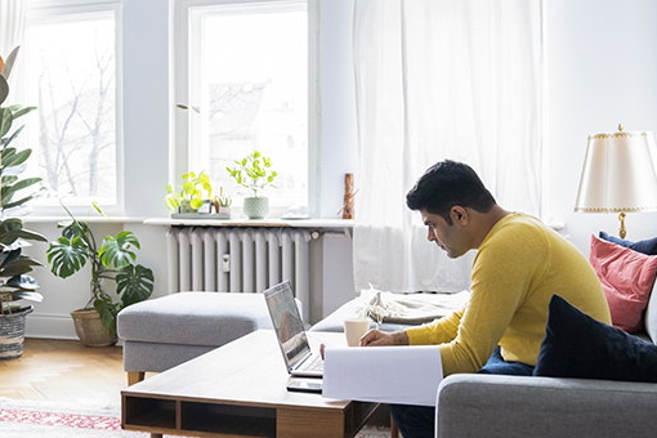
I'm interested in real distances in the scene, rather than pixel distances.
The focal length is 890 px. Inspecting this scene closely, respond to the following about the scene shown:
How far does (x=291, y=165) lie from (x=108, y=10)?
1.61 m

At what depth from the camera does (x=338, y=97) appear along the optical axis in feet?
17.8

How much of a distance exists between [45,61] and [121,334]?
2.74 m

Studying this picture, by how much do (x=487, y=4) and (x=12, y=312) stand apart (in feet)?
10.7

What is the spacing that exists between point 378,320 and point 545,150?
6.55ft

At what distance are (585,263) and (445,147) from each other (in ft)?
9.58

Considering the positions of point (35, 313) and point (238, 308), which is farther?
point (35, 313)

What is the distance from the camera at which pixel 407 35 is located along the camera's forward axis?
516cm

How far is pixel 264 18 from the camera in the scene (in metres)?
5.74

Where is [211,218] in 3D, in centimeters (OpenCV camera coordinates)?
(-71, 0, 543)

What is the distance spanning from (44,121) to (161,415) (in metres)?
4.25

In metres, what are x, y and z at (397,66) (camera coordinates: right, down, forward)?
(0.39, -0.87, 5.22)

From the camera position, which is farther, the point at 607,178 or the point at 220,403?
the point at 607,178

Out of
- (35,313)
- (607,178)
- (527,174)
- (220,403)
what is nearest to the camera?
(220,403)

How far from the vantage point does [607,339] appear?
66.0 inches

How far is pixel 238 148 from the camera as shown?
576cm

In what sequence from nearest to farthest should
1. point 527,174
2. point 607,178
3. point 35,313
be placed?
point 607,178 < point 527,174 < point 35,313

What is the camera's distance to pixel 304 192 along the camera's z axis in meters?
5.60

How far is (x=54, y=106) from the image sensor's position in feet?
19.8

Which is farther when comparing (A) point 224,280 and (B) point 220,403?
(A) point 224,280

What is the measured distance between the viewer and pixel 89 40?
5983 mm

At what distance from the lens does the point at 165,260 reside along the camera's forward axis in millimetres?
5683

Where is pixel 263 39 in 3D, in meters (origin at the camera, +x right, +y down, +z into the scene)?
(-0.42, -1.13, 5.74)
